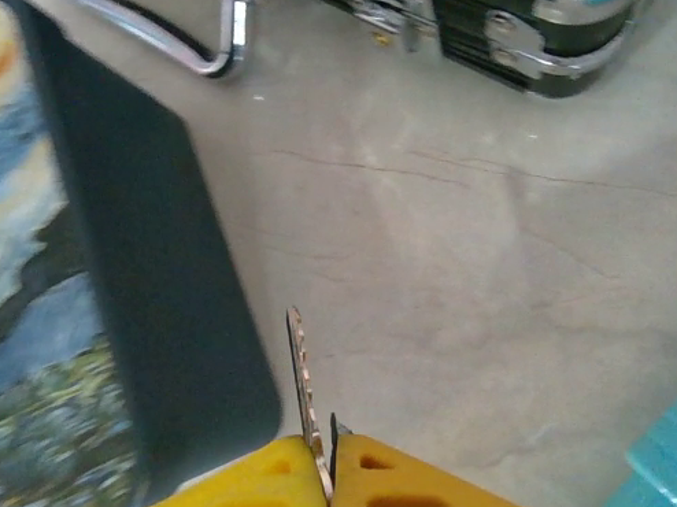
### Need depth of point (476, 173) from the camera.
approximately 16.1 centimetres

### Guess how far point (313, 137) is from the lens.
approximately 17.8 centimetres

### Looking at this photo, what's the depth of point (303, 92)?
approximately 18.1 centimetres

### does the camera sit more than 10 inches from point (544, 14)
no

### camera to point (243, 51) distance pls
approximately 17.2 centimetres

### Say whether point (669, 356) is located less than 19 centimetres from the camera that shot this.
yes

